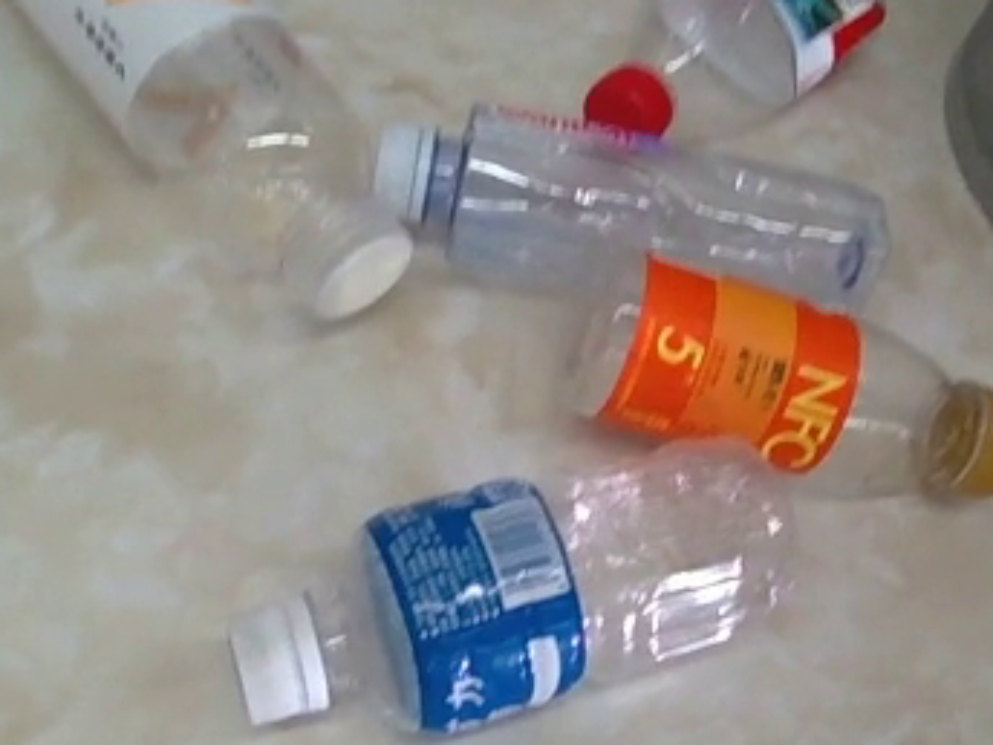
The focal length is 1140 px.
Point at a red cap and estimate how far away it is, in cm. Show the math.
Location: (627, 99)
Opposite edges: (593, 88), (675, 107)
Size in pixels = sqrt((675 - 593)**2 + (107 - 88)**2) = 84 px
Real size ~ 3.1 cm
Depth = focal length * real size / size in pixels = 1140 * 3.1 / 84 = 42.1 cm
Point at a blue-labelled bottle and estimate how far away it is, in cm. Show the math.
Location: (492, 599)
Opposite edges: (236, 672), (788, 521)
Size in pixels = sqrt((788 - 236)**2 + (672 - 521)**2) = 572 px
Real size ~ 15.7 cm
Depth = focal length * real size / size in pixels = 1140 * 15.7 / 572 = 31.3 cm
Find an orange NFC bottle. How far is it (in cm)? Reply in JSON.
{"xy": [685, 353], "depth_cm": 35.0}
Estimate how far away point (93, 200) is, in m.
0.39
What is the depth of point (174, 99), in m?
0.36
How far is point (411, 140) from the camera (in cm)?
38.2
